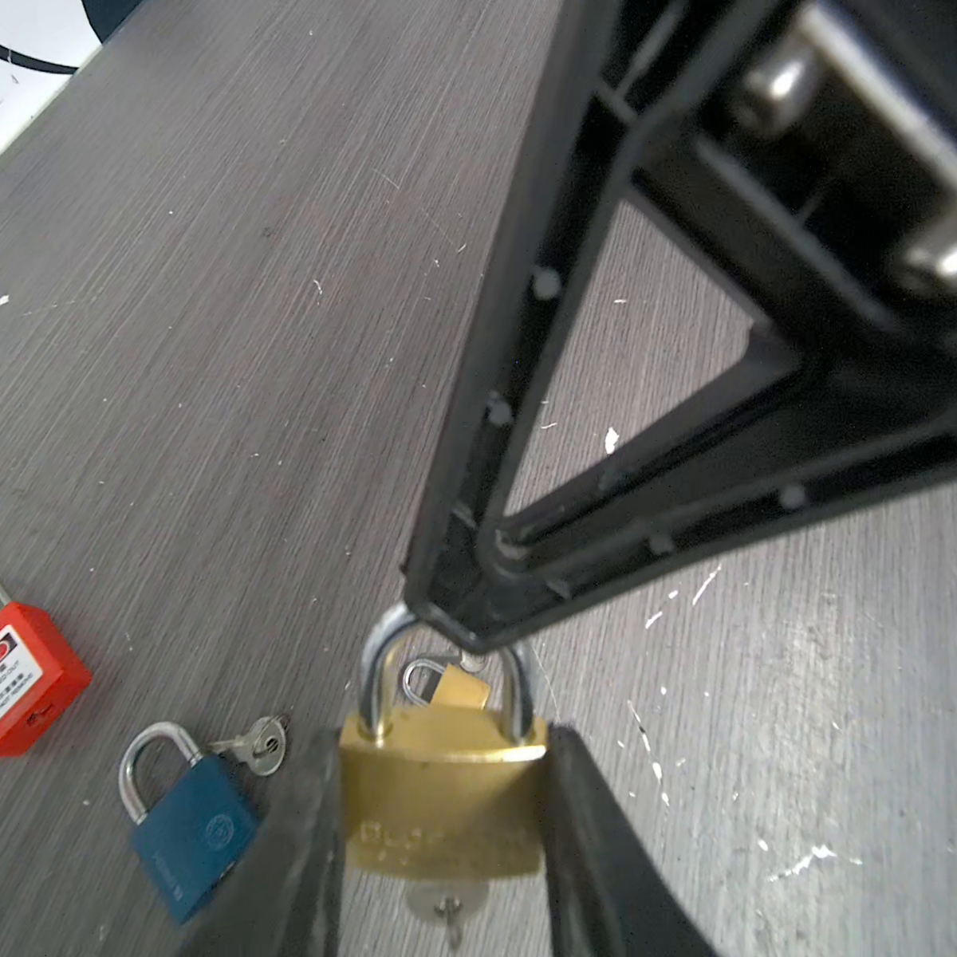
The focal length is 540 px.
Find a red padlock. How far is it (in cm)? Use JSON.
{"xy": [14, 679], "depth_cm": 22.2}
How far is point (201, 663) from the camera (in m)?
0.24
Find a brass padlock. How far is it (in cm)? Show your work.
Location: (439, 765)
Edges: (340, 739), (545, 747)
Size in pixels = sqrt((545 - 340)**2 + (747 - 739)**2) = 205 px
Actual size ~ 3.4 cm
Depth = focal length * actual size / size in pixels = 540 * 3.4 / 205 = 9.0 cm
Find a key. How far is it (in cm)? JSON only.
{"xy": [258, 749], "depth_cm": 21.8}
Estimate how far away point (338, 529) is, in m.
0.26
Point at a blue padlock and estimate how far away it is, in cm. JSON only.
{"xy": [194, 832], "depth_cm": 19.6}
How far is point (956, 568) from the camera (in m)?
0.22
